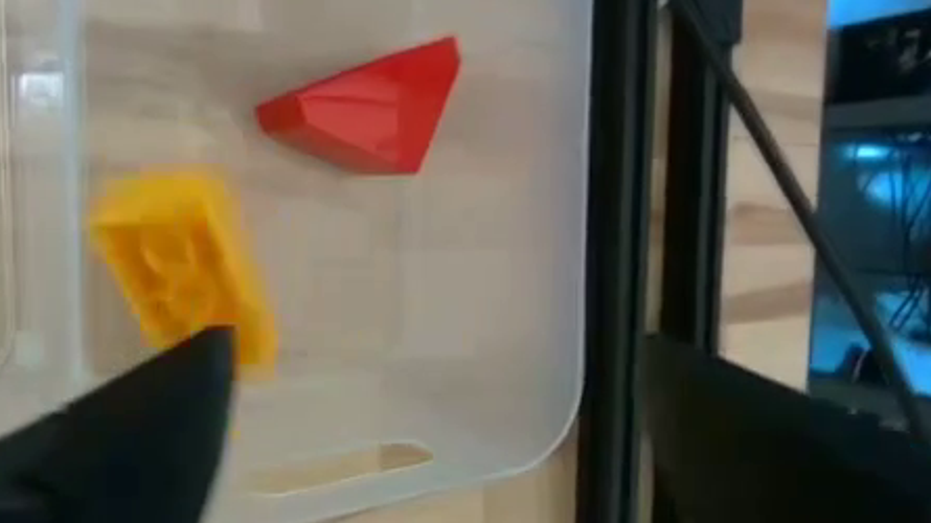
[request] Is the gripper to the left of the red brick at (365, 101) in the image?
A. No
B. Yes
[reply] A
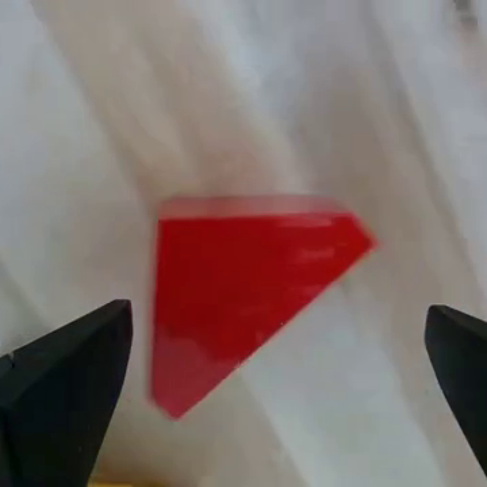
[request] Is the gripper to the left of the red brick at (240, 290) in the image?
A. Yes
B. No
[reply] B
